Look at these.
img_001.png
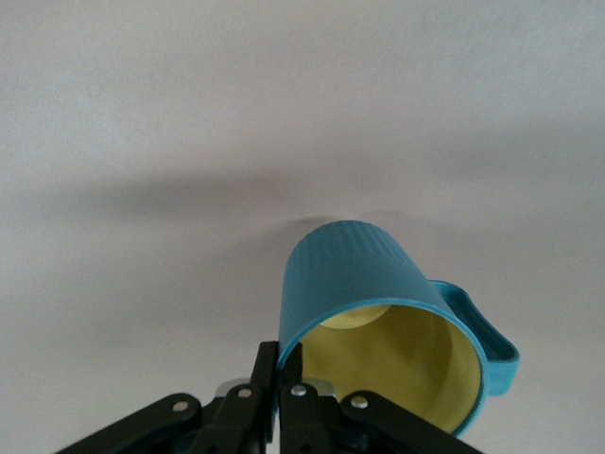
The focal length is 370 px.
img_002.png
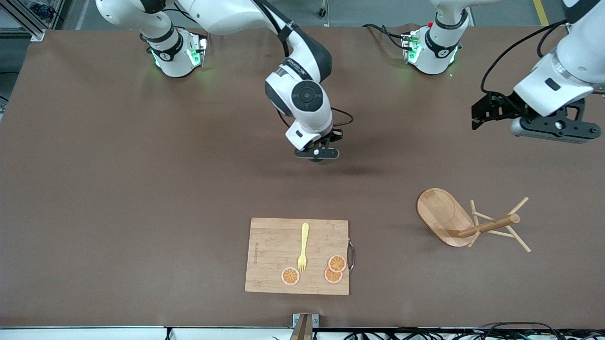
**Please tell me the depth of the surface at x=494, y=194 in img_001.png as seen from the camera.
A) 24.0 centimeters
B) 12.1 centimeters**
A

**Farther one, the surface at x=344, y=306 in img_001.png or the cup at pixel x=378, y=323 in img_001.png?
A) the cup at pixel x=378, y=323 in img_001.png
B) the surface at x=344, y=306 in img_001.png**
A

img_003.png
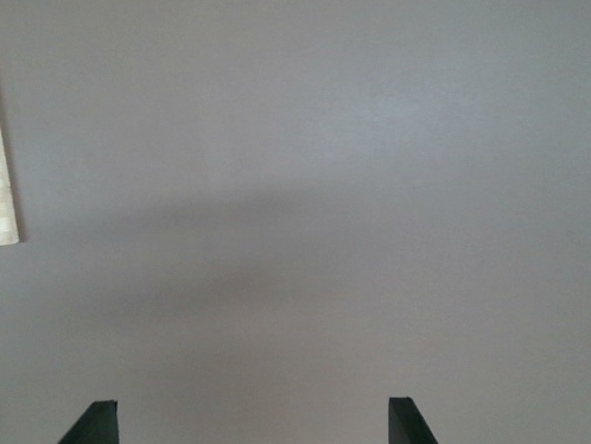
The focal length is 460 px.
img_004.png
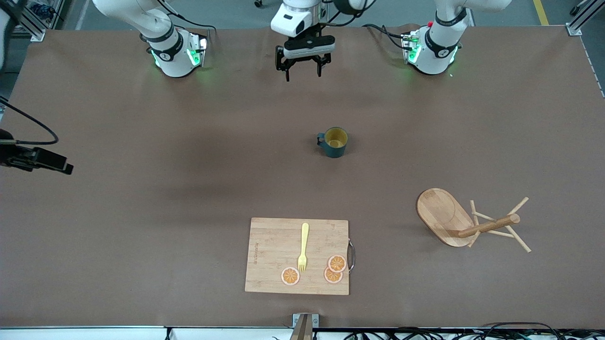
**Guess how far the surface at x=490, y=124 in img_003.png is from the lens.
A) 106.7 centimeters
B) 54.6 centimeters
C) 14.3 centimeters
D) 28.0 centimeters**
B

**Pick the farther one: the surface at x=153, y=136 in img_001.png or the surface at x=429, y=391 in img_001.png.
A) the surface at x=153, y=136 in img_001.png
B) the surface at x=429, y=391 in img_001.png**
A

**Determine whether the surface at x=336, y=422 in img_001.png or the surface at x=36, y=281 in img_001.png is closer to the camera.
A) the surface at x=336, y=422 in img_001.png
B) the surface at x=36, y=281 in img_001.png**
A

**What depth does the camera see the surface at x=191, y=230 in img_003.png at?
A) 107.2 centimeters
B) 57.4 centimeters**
B

